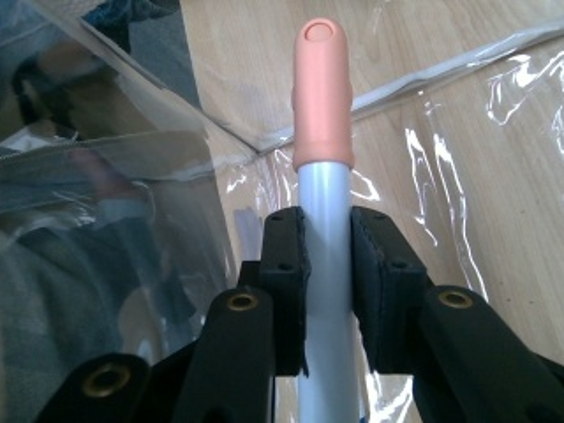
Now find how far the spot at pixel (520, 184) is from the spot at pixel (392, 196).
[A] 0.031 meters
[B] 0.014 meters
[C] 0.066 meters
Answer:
[C]
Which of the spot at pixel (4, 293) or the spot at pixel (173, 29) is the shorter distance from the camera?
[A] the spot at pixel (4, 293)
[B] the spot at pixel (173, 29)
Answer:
[A]
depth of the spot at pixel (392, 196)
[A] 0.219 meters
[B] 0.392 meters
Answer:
[A]
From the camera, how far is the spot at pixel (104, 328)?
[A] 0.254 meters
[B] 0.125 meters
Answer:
[A]
